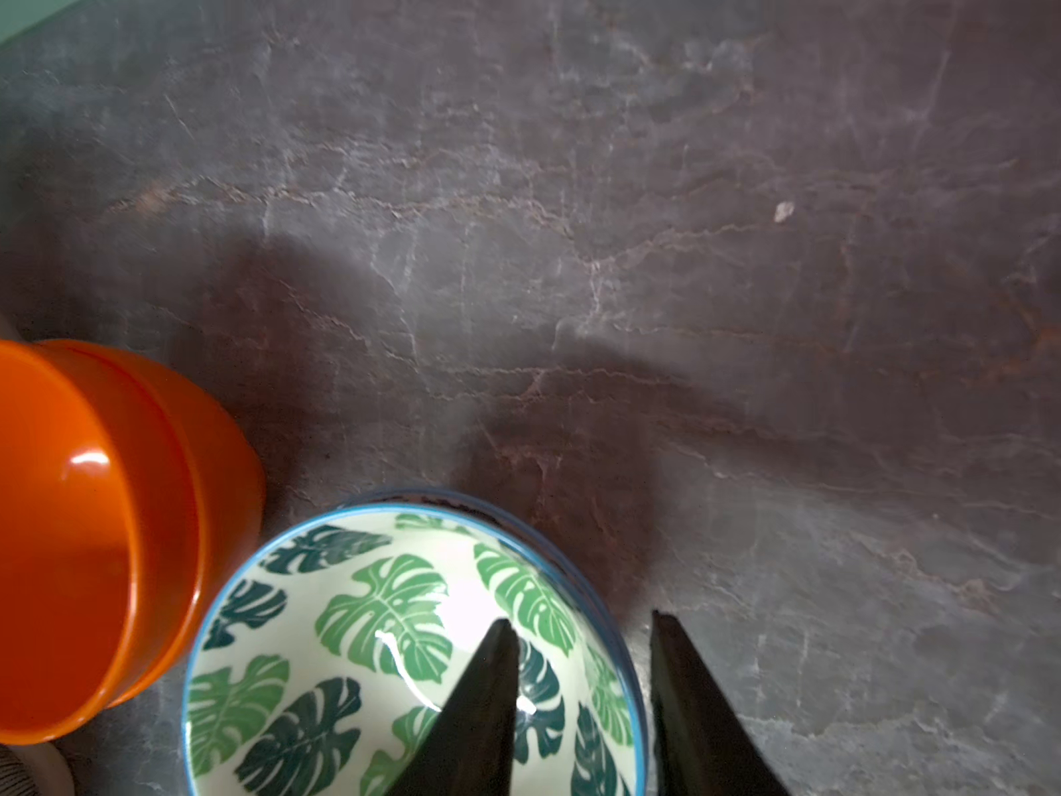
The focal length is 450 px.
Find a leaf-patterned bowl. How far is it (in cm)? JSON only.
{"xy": [348, 623], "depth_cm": 14.9}
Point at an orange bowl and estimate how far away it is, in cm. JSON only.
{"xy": [74, 537], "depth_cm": 17.4}
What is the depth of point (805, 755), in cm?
16.1
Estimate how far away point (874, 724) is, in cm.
15.7
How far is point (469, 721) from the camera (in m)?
0.07
